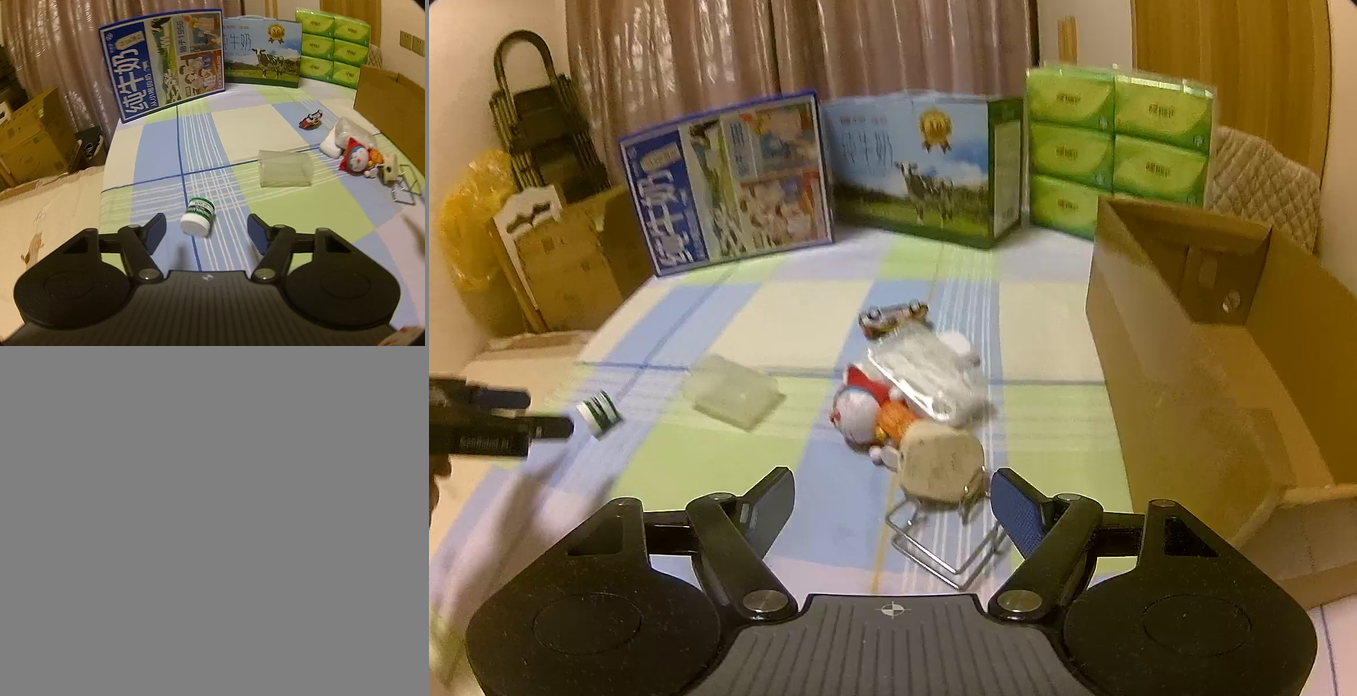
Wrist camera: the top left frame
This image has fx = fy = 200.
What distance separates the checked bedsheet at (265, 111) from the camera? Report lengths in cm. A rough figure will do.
Somewhere near 40 centimeters.
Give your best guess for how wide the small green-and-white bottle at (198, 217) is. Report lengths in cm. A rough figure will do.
Somewhere near 3 centimeters.
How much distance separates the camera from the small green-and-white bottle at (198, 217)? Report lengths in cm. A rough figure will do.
The small green-and-white bottle at (198, 217) sits about 19 centimeters away.
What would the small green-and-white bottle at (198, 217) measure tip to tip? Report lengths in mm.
I'd say 42 millimeters.
